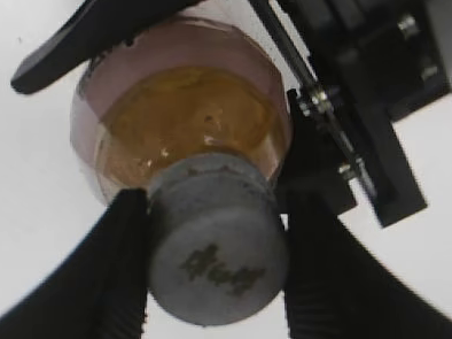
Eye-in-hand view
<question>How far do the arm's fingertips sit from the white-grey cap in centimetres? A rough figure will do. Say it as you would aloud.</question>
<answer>Two centimetres</answer>
